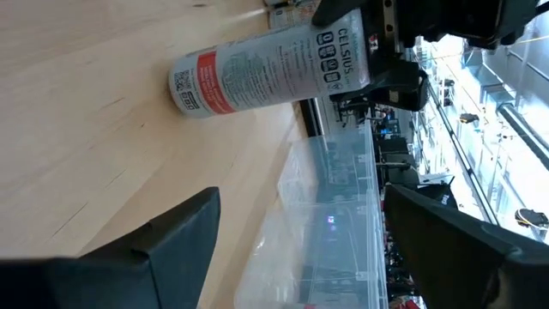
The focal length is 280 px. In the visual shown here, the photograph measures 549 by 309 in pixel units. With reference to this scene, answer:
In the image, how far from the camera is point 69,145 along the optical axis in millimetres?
164

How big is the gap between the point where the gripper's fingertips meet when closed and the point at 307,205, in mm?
286

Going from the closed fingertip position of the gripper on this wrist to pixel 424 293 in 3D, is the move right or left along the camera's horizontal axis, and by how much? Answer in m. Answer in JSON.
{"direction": "right", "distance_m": 0.036}

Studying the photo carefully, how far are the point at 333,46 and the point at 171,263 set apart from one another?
6.55 inches

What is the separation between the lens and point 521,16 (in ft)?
0.627

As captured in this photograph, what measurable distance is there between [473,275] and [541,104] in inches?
166.30

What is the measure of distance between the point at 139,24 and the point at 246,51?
0.298 feet

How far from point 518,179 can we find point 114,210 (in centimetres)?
448.7

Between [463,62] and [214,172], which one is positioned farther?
[463,62]

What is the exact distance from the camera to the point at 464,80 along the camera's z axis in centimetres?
413.5

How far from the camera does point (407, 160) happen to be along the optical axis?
3.664m

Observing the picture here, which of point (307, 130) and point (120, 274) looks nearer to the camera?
point (120, 274)

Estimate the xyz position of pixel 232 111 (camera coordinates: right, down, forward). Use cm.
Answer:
(-3.2, -3.8, 24.1)

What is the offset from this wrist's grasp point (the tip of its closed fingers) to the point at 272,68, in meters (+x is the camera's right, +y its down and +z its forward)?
(-0.009, -0.082, 0.095)

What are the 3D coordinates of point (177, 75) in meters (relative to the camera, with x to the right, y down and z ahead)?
(-0.078, -0.067, 0.236)

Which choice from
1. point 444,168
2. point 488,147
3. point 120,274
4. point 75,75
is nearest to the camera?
point 120,274

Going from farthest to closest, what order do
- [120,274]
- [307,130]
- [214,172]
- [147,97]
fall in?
[307,130], [214,172], [147,97], [120,274]

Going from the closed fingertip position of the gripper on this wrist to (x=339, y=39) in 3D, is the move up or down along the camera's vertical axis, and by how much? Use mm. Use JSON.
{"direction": "up", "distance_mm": 94}

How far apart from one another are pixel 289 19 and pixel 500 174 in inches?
171.92

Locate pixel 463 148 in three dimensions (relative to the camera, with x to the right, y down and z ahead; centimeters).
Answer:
(293.2, -11.6, 419.1)

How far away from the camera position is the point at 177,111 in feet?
0.825

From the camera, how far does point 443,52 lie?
4334 millimetres

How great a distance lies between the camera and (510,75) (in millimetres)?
3443

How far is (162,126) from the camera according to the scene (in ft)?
0.761

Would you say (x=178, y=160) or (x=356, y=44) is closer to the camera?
(x=356, y=44)

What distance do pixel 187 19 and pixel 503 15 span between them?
0.259 meters

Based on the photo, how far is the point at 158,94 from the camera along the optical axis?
9.13 inches
